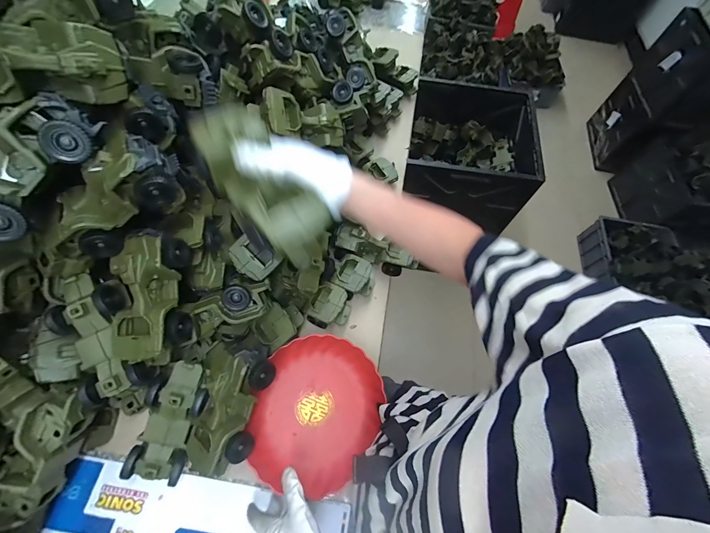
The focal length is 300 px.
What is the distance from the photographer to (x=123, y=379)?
1.423ft

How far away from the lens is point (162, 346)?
0.419m

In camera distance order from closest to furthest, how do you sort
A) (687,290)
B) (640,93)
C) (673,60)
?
(687,290), (673,60), (640,93)

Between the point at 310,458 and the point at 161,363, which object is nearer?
the point at 161,363

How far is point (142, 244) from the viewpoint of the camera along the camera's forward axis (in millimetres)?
426

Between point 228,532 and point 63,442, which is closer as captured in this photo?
point 63,442

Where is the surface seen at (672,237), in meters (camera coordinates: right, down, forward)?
(1.410, -0.130, 1.335)

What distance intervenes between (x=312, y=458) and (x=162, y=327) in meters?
0.338

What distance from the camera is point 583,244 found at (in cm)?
148.3

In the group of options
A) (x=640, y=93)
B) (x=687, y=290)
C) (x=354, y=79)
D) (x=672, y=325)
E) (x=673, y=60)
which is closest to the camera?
(x=672, y=325)

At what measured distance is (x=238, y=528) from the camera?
18.87 inches

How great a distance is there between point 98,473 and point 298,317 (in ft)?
1.378

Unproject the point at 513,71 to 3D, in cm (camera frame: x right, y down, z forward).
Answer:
(96.9, -118.9, 183.8)

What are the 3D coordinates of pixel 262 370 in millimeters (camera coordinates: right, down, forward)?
(-147, 165, 478)

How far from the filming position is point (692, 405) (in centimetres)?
14.5

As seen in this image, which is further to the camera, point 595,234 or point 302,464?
point 595,234

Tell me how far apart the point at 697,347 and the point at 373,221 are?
27.8cm

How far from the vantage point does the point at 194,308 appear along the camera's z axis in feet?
1.651

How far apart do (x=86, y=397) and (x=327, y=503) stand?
40.0 centimetres

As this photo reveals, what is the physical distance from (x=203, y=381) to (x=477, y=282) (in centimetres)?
44.2

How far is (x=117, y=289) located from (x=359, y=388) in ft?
1.402

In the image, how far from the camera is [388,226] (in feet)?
1.201

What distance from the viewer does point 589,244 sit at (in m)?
1.443
